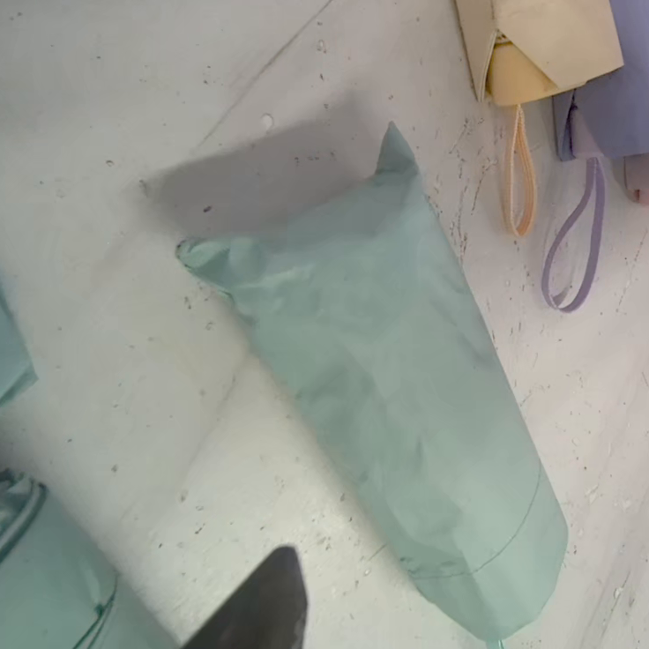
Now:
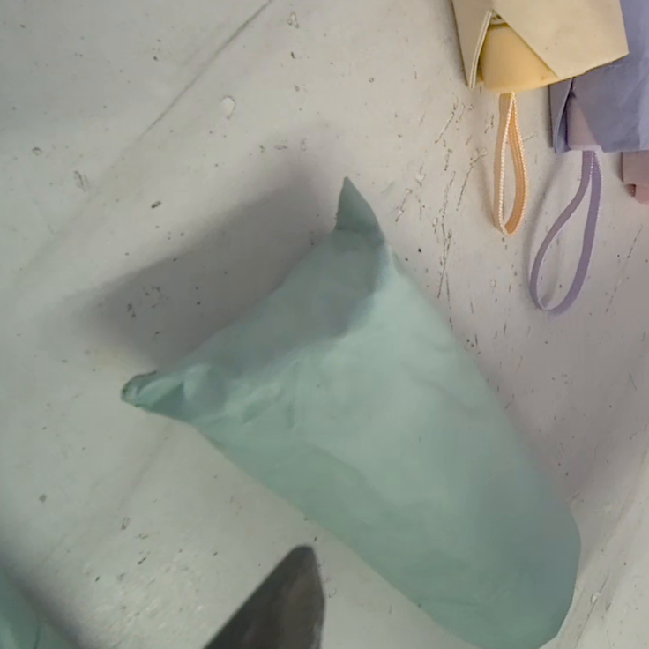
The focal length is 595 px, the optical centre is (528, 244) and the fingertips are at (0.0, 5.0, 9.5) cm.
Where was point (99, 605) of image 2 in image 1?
[162, 570]
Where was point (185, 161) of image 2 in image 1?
[232, 171]
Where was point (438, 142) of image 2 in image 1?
[452, 153]
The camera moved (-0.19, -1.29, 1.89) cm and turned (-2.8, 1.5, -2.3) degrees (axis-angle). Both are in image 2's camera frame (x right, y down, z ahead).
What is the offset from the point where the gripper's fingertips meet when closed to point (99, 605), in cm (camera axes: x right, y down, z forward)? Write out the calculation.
Match in image 1: (162, 570)
Lens distortion: small
Without the rotation = (162, 570) rotated by (2.8, -1.5, 2.3) degrees = (137, 523)
Parallax in y = 523 − 605 = -82 px
Pixels from centre = 523 − 244 = 279 px
Depth = (focal length × move down − pixels from centre × move ahead) / parallax = (595 × (-1.29) − 279 × 1.89) / (-82) = (-767.55 − 527.31) / (-82) = -1294.86 / (-82) = 15.8 cm
Right of the camera ≈ -11.4 cm
Down from the camera ≈ 9.0 cm
From the fingertips = (right, down, depth) − fingertips = (-11.4, 9.0, 15.8) − (0.0, 5.0, 9.5) = (-11.4, 4.0, 6.3) cm
Between the fingers? no
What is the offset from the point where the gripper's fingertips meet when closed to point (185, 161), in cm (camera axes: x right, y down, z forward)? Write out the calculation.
Match in image 1: (232, 171)
Lens distortion: small
Without the rotation = (232, 171) rotated by (2.8, -1.5, 2.3) degrees = (214, 128)
Parallax in y = 128 − 161 = -33 px
Pixels from centre = 128 − 244 = -116 px
Depth = (focal length × move down − pixels from centre × move ahead) / parallax = (595 × (-1.29) − (-116) × 1.89) / (-33) = (-767.55 − (-219.24)) / (-33) = -548.31 / (-33) = 16.6 cm
Right of the camera = (x − centre x) × depth / focal length = (185 − 528) × 16.6 / 595 = -9.6 cm
Down from the camera = (y − centre y) × depth / focal length = (161 − 244) × 16.6 / 595 = -2.3 cm
From the fingertips = (right, down, depth) − fingertips = (-9.6, -2.3, 16.6) − (0.0, 5.0, 9.5) = (-9.6, -7.3, 7.1) cm
Between the fingers? no
